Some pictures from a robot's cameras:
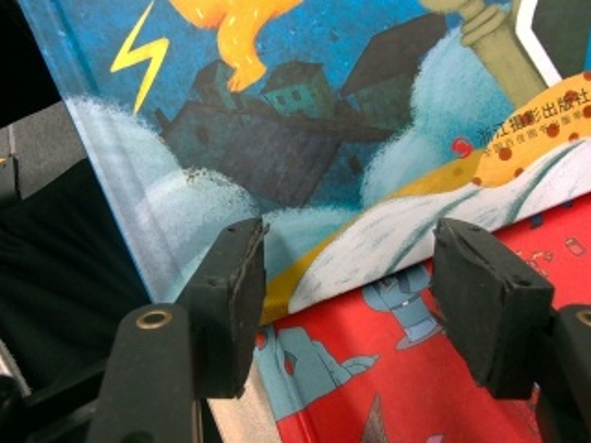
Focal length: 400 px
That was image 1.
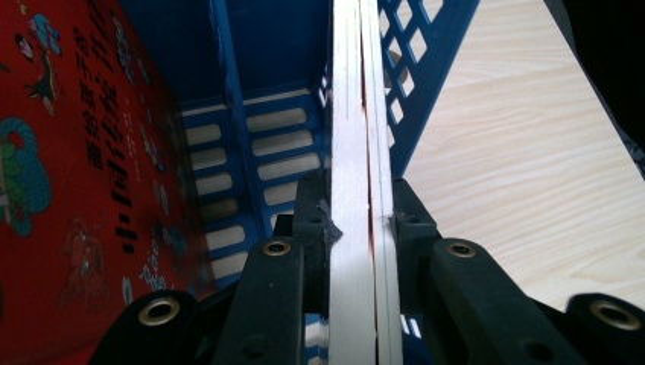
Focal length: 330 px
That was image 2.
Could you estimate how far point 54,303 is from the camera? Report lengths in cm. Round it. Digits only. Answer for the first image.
23
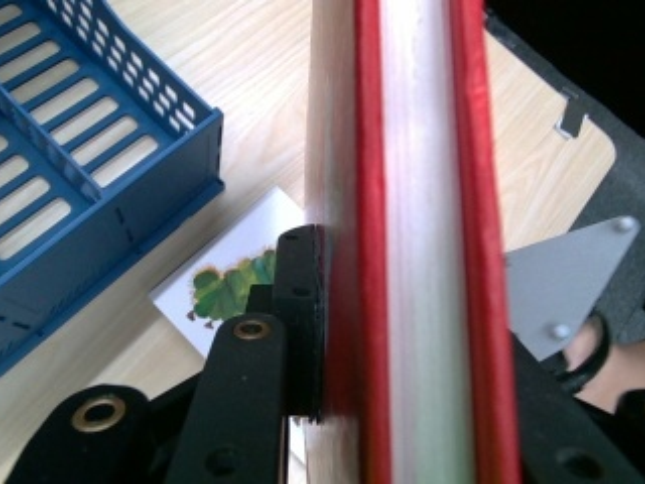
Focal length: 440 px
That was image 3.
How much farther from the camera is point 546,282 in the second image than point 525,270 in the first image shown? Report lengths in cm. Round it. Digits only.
24
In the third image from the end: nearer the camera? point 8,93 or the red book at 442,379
red book at 442,379
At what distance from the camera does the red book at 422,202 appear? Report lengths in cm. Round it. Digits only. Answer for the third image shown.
5
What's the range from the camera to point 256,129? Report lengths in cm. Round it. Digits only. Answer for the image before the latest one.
31
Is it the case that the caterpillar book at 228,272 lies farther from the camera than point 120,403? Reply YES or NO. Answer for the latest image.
YES.
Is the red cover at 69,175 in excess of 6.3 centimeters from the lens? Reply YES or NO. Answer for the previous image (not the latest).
YES.
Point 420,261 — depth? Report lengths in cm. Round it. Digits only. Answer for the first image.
12
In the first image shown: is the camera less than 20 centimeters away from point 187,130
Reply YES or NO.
YES.
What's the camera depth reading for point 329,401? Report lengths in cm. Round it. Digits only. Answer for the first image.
11
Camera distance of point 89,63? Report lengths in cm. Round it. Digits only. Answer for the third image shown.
35
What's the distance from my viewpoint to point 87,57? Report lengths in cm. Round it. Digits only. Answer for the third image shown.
35
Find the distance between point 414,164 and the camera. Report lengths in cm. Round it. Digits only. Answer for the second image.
32
